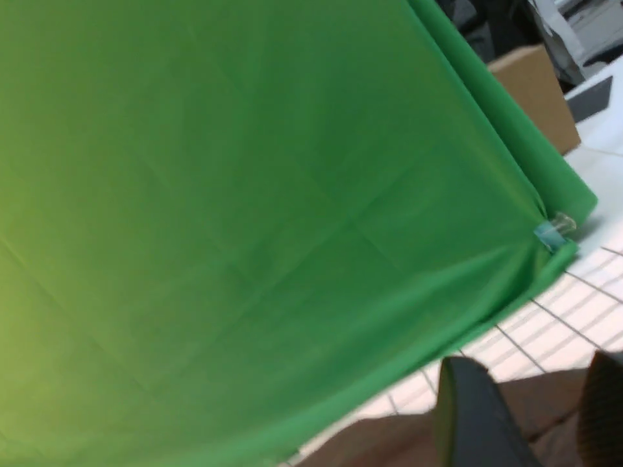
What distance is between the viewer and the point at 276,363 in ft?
2.24

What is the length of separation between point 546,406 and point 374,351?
0.24 meters

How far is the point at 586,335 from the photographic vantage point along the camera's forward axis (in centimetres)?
51.3

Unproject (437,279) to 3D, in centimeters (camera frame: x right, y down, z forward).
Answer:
(14.0, 5.1, 64.9)

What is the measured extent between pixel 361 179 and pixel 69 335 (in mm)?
366

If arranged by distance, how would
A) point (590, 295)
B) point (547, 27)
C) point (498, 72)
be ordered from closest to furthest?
point (590, 295) < point (498, 72) < point (547, 27)

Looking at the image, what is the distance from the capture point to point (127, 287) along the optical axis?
649 mm

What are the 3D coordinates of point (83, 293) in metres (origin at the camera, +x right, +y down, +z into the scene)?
(-0.249, 0.066, 0.648)

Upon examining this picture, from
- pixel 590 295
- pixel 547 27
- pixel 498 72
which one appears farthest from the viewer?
pixel 547 27

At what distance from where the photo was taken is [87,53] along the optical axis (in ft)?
1.97

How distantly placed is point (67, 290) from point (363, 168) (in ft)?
1.15

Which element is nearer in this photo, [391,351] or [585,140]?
[391,351]

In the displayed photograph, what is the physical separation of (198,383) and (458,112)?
419 mm

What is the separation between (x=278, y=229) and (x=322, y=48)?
196 millimetres

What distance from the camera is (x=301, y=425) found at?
26.97 inches

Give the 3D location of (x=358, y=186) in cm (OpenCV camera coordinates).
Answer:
(5.2, -5.2, 64.5)

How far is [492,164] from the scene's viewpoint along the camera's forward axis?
62.6cm

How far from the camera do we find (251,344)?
676 millimetres

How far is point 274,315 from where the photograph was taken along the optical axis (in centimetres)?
67.1

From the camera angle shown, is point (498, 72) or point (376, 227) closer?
point (376, 227)

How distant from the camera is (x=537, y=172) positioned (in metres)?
0.63

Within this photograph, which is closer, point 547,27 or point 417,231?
point 417,231

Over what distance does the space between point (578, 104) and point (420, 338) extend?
724 mm
